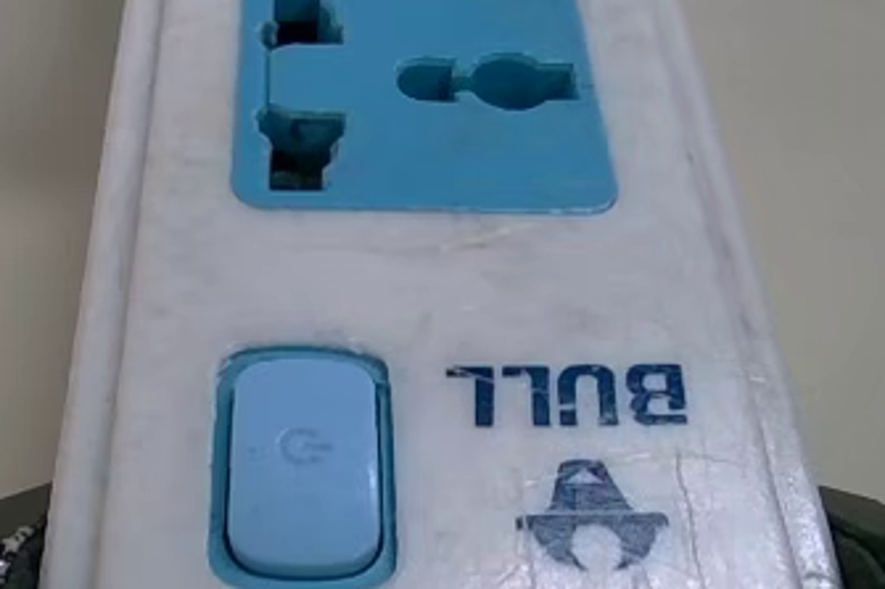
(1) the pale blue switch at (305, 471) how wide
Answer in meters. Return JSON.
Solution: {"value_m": 0.011}
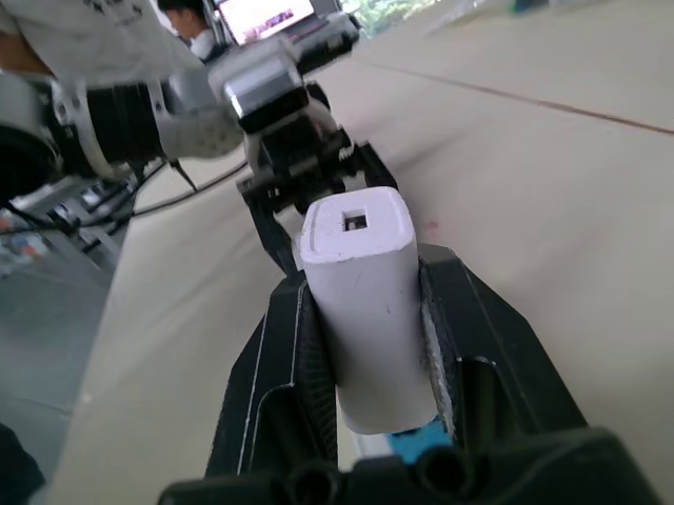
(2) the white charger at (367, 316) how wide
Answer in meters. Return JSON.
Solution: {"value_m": 0.019}
